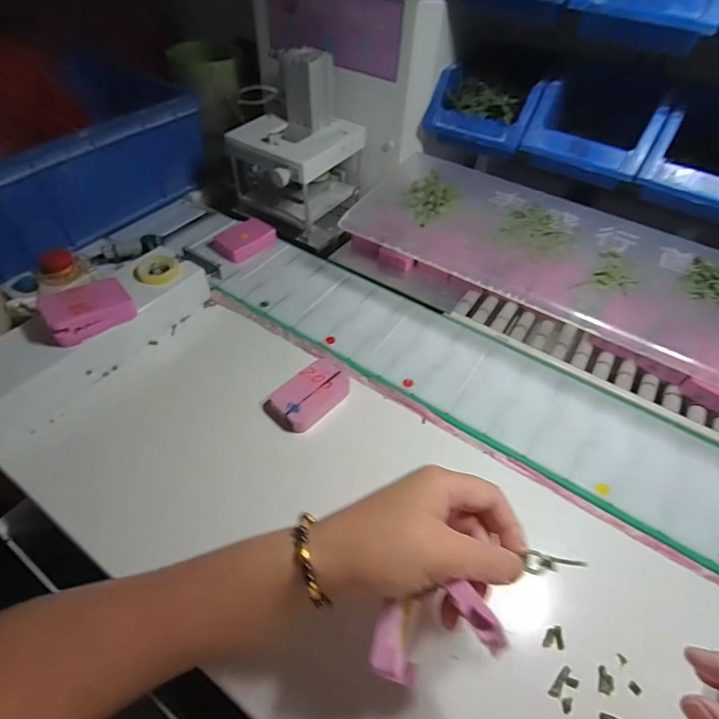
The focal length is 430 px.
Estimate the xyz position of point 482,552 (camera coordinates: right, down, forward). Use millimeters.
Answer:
(64, 101, 227)

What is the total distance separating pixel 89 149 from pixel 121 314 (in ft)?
0.783

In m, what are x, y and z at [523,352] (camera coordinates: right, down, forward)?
(0.174, -0.008, 0.459)

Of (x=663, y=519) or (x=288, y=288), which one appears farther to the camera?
(x=288, y=288)

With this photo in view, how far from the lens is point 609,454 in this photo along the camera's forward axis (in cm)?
38.7

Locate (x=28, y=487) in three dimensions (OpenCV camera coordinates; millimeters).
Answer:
(-286, 111, 373)

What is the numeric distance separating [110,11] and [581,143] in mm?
670

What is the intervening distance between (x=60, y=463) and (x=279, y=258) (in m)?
0.320

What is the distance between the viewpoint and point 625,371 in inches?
18.17

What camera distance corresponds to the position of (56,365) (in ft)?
1.290

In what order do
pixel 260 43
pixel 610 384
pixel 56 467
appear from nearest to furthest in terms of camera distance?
pixel 56 467 → pixel 610 384 → pixel 260 43

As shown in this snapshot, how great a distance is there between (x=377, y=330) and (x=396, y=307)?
0.041m

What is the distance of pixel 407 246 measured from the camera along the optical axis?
1.419ft

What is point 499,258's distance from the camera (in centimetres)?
41.5

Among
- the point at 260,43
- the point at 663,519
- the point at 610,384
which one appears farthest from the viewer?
the point at 260,43

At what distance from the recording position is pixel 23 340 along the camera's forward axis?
39.2 centimetres

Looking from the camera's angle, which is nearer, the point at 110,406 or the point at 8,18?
the point at 110,406

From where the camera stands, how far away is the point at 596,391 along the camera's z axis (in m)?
0.428

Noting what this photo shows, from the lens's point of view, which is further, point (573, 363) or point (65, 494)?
point (573, 363)

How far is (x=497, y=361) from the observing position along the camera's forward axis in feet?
1.451

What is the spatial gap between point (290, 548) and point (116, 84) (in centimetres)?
75.0

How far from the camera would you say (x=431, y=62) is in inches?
19.70

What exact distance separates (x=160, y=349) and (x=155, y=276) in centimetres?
7.8
